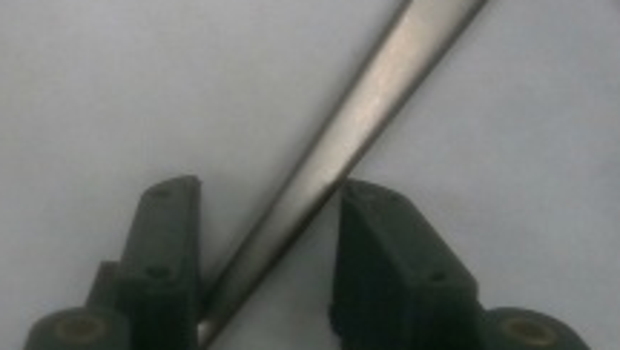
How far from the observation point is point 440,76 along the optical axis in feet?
0.369

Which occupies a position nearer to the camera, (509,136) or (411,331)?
(411,331)

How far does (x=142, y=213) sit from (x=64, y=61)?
39 millimetres

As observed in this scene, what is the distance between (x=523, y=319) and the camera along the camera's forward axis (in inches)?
2.86

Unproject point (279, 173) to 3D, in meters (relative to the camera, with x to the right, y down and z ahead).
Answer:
(-0.006, 0.000, 0.110)

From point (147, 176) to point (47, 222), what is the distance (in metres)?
0.020

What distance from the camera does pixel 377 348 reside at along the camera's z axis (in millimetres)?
79

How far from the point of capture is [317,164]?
0.110 m

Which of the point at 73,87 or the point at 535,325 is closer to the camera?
the point at 535,325

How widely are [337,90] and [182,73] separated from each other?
0.089 feet

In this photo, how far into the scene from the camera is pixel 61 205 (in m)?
0.106

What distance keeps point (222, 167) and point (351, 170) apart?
0.074 feet

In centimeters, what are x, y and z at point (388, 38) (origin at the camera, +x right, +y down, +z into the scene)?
(1.3, -2.3, 11.1)

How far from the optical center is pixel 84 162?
10.6 centimetres

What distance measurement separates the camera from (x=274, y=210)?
109mm

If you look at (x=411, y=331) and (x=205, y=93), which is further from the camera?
(x=205, y=93)

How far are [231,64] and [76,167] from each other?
33 mm

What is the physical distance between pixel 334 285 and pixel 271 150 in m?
0.026

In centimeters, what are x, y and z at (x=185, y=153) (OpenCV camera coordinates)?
(-2.2, -0.4, 10.8)

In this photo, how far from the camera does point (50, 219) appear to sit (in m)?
0.106

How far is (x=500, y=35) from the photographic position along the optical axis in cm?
11.3
